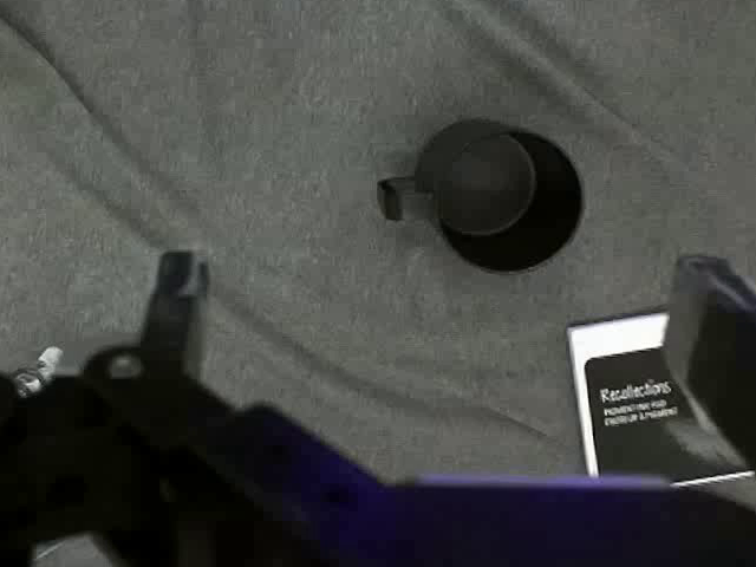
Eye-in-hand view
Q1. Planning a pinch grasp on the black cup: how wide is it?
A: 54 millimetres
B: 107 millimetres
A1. B

